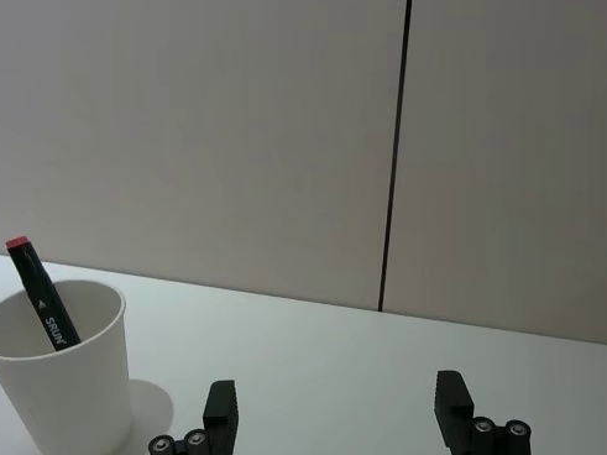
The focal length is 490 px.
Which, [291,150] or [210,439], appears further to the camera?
[291,150]

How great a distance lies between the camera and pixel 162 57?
451 millimetres

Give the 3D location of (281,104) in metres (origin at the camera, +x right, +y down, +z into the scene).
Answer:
(-0.020, -0.110, 0.442)

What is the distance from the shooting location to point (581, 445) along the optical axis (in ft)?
1.197

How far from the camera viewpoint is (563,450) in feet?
1.186

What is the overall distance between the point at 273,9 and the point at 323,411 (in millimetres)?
333

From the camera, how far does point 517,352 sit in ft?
1.495

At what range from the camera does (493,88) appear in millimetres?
388

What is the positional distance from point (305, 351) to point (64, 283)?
218mm

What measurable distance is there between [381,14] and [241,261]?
283 millimetres

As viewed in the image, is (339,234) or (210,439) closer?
(210,439)

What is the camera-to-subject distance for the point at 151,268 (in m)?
0.570

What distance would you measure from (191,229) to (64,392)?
25.3 centimetres

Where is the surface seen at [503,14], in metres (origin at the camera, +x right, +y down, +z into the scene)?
(0.150, -0.160, 0.362)

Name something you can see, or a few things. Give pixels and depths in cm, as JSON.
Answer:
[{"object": "cup", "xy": [56, 377], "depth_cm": 29.2}, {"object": "red-capped black marker", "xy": [41, 299], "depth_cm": 33.3}]

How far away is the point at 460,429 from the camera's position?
0.488 feet

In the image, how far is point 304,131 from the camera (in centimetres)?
44.8

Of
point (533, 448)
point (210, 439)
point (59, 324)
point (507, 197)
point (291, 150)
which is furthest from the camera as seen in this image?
point (291, 150)
